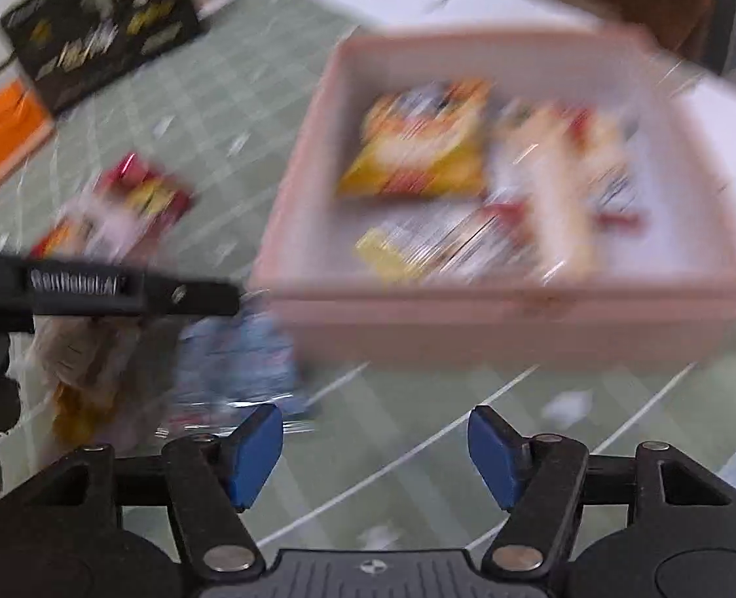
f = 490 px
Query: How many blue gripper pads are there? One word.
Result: Two
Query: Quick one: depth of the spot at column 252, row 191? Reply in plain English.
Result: It's 32.5 cm away.
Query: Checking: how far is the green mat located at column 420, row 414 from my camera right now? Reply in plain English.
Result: 21.7 cm.
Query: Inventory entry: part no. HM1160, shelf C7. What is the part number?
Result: The part number is HM1160.
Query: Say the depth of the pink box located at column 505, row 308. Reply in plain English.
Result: The pink box located at column 505, row 308 sits about 17.7 cm away.
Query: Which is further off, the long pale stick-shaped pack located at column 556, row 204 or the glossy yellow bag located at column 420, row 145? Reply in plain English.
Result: The glossy yellow bag is further.
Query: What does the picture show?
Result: It shows a blurry view of a gripper facing a pink box of wrapped snacks over a green, lined surface.
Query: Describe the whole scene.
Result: A pink open box holding several wrapped snacks is above a green surface with pale lines. More shiny packets lie to the left, near a dark arm-like part with lettering on it. A black gripper with blue pads reaches in from the bottom, and the picture is blurry.
